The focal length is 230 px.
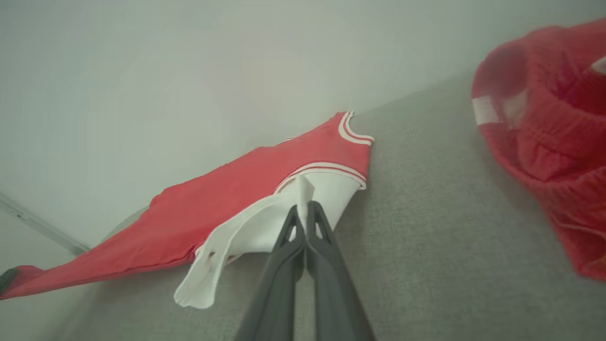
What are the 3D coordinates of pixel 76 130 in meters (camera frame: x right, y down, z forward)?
(-0.670, -0.169, 0.674)

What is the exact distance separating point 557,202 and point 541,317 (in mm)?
50

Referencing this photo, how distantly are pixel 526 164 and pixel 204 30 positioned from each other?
0.546 meters

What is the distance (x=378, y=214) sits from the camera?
7.14 inches

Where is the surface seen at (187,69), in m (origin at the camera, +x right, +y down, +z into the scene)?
(-0.252, -0.260, 0.510)

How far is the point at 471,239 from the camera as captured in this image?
0.434 feet

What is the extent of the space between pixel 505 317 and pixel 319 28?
47.1cm

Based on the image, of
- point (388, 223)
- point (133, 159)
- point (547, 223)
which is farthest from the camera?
point (133, 159)

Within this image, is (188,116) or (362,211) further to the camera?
(188,116)

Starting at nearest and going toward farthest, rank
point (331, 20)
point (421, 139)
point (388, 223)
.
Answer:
1. point (388, 223)
2. point (421, 139)
3. point (331, 20)

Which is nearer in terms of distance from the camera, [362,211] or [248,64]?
[362,211]

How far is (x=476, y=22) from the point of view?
0.364 m

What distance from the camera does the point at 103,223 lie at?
977mm

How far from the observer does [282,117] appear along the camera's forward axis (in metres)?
0.539

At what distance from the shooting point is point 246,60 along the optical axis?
1.560 ft

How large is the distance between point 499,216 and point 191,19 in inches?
22.55

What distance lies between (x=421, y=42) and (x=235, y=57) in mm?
353

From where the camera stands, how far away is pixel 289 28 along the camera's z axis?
1.398 ft

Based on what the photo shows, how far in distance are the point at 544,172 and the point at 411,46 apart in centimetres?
39.2

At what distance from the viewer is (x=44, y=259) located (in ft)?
3.303

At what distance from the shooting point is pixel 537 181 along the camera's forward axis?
0.108m

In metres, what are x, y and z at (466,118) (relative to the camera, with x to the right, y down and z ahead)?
(0.157, -0.066, 0.221)

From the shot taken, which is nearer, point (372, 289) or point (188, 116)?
point (372, 289)
